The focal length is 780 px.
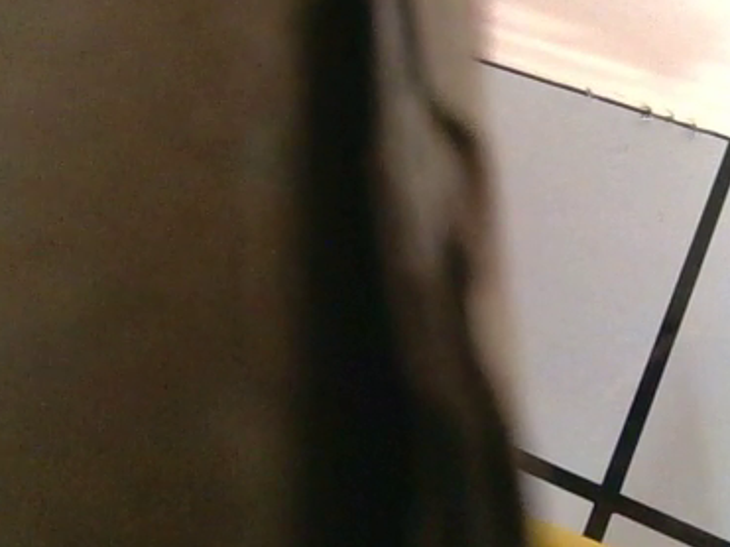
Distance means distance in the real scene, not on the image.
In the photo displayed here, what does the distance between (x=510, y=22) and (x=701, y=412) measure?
0.350 feet

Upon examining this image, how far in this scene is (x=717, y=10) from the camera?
0.532 feet

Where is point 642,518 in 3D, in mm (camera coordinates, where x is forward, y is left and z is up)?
(151, -55, -49)

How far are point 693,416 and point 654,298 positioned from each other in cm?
2.9

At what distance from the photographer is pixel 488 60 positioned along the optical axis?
211 millimetres

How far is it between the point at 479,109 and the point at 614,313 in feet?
0.219

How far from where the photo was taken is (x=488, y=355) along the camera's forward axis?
0.563 feet

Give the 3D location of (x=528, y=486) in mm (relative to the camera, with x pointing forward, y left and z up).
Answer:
(157, -34, -44)

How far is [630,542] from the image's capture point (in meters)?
0.149

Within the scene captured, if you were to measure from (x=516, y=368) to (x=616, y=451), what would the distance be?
0.027 meters

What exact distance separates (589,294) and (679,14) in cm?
6.6

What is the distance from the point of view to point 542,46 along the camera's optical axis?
198mm

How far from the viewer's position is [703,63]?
0.577 ft

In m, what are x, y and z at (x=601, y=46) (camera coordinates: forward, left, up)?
(0.187, -0.059, 0.056)

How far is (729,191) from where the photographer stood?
0.600 feet

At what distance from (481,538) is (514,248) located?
0.367 feet

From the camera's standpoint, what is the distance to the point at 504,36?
20.1 centimetres

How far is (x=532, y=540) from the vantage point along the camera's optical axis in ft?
0.260
